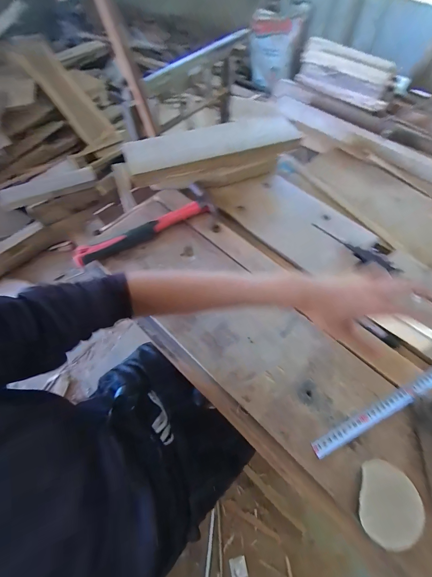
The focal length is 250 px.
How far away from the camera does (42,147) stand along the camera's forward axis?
1.59m

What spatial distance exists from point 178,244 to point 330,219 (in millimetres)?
364

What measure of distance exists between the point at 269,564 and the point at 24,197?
2079mm

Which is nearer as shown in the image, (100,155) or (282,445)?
(282,445)

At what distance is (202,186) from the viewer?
0.63 metres

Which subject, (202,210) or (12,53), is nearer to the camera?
(202,210)

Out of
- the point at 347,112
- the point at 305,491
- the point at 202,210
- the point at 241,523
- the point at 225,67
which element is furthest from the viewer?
the point at 225,67

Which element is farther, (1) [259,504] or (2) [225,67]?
(2) [225,67]

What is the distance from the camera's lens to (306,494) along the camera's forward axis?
14.92 inches

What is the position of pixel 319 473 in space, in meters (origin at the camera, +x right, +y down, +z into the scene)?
(0.155, 0.277, 0.375)

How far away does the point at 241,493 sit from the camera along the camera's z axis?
102.8cm

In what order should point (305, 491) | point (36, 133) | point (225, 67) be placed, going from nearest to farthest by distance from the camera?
point (305, 491) → point (225, 67) → point (36, 133)

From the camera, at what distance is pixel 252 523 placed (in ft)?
3.27

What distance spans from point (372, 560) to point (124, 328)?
1.23m

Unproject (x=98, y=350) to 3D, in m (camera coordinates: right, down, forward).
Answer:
(-0.612, 0.325, 1.308)

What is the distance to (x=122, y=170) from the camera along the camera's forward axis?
157.4 centimetres

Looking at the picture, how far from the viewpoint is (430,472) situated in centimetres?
37.0

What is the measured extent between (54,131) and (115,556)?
2.17 m

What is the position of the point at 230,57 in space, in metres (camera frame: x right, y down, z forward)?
(0.073, -1.204, 1.304)

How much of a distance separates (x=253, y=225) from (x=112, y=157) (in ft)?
5.32

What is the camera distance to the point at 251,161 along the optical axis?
0.61 meters

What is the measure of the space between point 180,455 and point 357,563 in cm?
97.1

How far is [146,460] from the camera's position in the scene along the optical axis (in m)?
0.52
